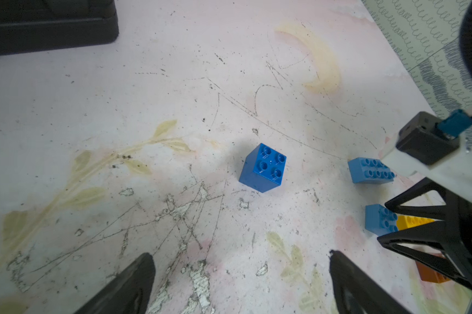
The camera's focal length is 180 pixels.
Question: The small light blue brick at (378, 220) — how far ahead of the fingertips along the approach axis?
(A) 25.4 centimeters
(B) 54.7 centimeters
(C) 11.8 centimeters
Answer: C

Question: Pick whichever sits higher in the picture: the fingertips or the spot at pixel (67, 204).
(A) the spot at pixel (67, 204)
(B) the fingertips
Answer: A

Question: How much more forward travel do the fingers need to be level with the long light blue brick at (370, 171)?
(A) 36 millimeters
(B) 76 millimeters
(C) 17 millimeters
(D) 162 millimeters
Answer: D

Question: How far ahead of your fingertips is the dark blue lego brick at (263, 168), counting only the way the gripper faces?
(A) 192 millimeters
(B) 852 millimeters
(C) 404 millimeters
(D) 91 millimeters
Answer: D

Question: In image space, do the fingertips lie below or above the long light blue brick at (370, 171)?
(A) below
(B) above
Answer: A

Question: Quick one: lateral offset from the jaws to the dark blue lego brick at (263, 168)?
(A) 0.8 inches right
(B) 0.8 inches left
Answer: A

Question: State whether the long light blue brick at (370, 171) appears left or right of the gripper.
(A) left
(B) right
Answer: B

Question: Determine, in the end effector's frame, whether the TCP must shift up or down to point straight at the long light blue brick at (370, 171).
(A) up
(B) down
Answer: B

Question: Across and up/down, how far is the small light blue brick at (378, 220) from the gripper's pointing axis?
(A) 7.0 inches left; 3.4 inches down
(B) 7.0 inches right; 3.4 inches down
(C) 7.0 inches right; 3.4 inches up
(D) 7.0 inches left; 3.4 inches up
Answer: B

